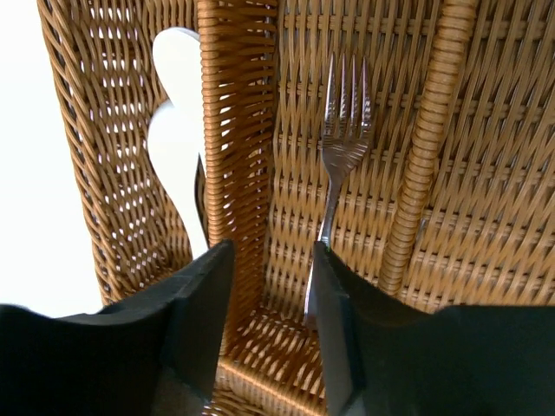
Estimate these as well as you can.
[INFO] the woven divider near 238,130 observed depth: 16.4 cm
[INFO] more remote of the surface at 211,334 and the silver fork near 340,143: the silver fork near 340,143
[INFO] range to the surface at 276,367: 20.4 cm
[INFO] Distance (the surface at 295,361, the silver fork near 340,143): 13.5 cm
